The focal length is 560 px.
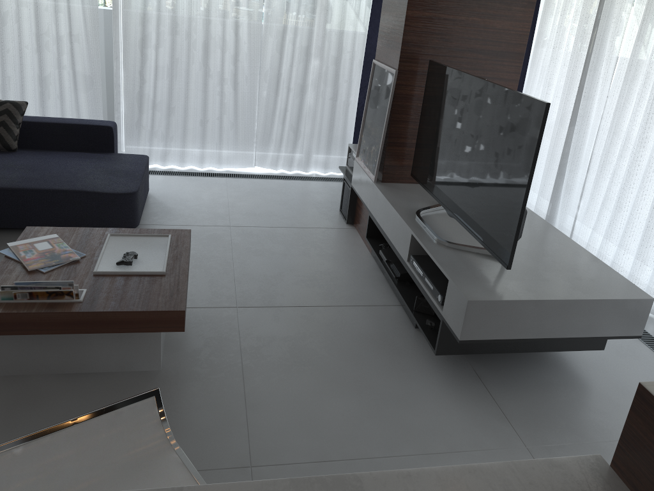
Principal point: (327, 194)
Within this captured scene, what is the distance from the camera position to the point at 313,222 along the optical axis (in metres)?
4.15

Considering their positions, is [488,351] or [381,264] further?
[381,264]

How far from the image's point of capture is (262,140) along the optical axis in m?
5.06

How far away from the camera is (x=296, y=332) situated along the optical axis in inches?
110

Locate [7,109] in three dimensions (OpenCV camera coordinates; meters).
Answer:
(-2.23, -0.60, 3.94)

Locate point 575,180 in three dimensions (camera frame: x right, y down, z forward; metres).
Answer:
(1.79, -0.10, 4.06)

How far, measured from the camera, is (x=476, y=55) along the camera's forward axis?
3388 millimetres

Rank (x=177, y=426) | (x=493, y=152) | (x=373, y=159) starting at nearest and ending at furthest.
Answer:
(x=177, y=426) → (x=493, y=152) → (x=373, y=159)

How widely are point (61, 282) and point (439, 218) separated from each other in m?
1.87

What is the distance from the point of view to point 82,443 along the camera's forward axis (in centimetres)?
117

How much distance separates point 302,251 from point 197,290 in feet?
2.70

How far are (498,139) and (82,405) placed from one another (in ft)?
6.61

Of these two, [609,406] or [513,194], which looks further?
[609,406]

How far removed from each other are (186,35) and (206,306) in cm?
259

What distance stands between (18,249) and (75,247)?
0.77ft

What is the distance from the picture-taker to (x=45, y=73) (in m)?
4.54

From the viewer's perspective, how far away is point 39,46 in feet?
14.6

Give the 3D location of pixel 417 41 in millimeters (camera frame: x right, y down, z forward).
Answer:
(527, -893, 3290)

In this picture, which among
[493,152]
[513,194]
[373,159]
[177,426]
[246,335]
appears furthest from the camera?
[373,159]

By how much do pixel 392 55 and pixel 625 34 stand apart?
1534 millimetres

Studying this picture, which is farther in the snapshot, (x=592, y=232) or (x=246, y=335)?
(x=592, y=232)

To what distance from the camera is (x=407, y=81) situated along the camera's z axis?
336 cm

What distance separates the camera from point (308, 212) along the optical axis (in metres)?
4.32
